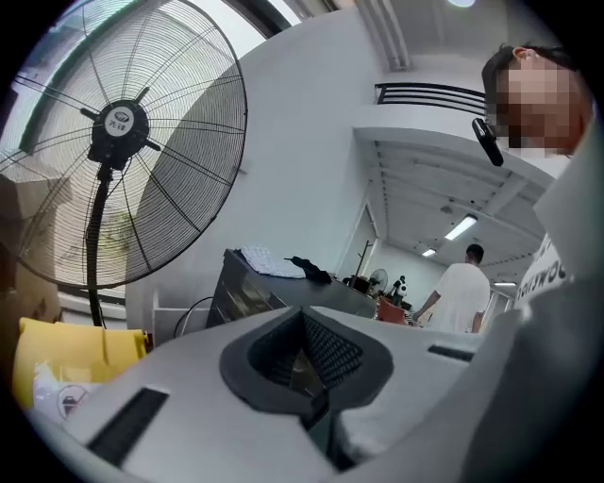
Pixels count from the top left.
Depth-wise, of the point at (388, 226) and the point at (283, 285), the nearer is the point at (283, 285).
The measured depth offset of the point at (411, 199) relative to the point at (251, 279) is 6.3 feet.
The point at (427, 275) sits 12.8 feet from the camera.
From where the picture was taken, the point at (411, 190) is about 6.9 feet away.
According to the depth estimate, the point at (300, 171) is 3.3 feet from the camera.
